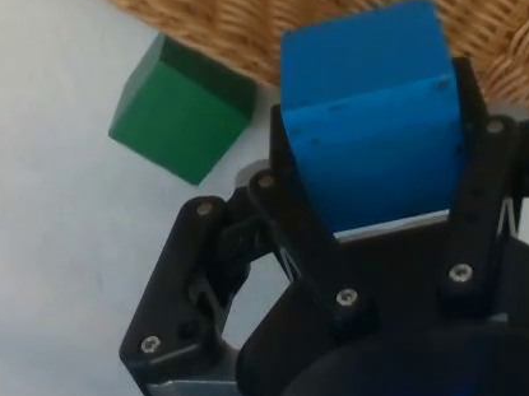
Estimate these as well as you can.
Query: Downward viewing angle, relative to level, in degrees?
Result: 53°.
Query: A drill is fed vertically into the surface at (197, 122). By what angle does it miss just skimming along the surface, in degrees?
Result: 88°.
